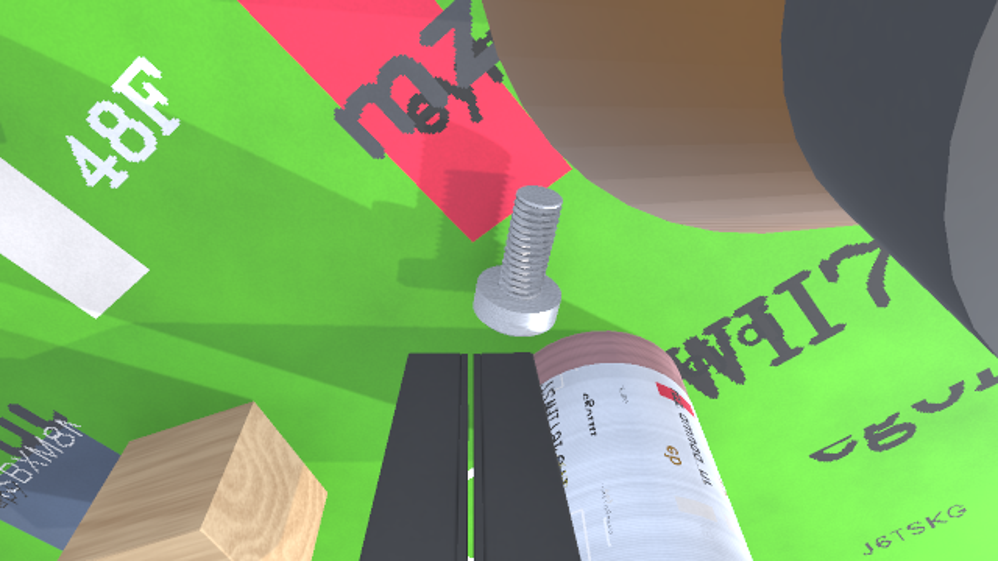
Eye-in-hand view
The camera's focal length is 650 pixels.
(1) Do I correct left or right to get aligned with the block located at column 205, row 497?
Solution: Should be left.
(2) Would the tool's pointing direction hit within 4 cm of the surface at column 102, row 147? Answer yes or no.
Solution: no
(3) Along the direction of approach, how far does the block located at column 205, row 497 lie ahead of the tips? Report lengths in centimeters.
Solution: 5.9 cm or so.
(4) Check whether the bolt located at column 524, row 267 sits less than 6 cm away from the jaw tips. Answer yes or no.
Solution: no
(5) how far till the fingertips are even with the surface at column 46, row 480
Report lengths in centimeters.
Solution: About 9.9 cm.
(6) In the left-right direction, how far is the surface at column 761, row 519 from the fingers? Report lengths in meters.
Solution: From here, 0.106 m right.
